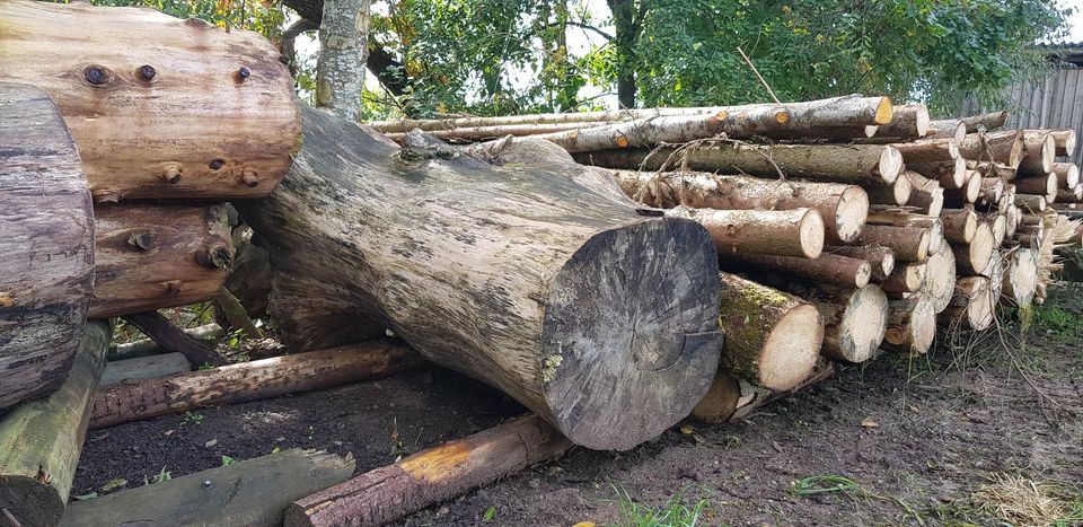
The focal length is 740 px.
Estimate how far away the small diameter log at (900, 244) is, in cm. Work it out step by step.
Opposite edges: (858, 239), (929, 243)
Real size ≈ 36.1 cm
Size in pixels = √((929 - 858)² + (243 - 239)²) = 71 px
Depth = focal length · real size / size in pixels = 740 · 36.1 / 71 = 376.3 cm
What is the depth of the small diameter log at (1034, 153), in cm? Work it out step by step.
Opposite edges: (1037, 131), (1037, 175)
Real size ≈ 29.9 cm
Size in pixels = 175 - 131 = 44 px
Depth = focal length · real size / size in pixels = 740 · 29.9 / 44 = 502.9 cm
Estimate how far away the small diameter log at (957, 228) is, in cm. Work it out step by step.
Opposite edges: (941, 219), (979, 219)
Real size ≈ 21.5 cm
Size in pixels = 979 - 941 = 38 px
Depth = focal length · real size / size in pixels = 740 · 21.5 / 38 = 418.7 cm
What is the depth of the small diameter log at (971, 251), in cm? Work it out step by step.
Opposite edges: (980, 222), (979, 274)
Real size ≈ 30.1 cm
Size in pixels = √((980 - 979)² + (274 - 222)²) = 52 px
Depth = focal length · real size / size in pixels = 740 · 30.1 / 52 = 428.3 cm
